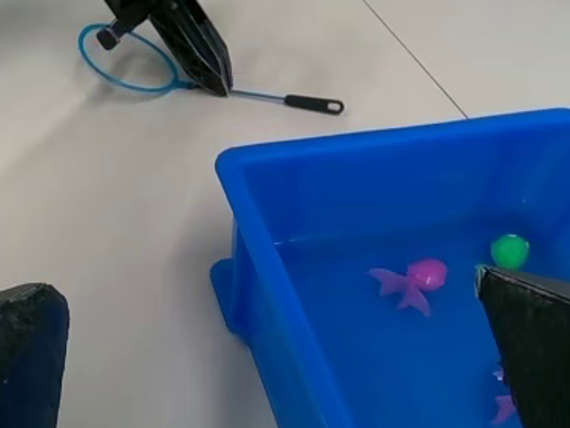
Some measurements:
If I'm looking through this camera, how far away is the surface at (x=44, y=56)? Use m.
0.415 m
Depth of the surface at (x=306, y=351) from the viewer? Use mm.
193 mm
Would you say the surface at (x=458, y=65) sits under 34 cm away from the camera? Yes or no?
no
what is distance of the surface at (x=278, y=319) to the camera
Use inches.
8.2 in
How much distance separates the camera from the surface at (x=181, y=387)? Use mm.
257 mm
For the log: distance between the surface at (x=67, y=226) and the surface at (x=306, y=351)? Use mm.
175 mm
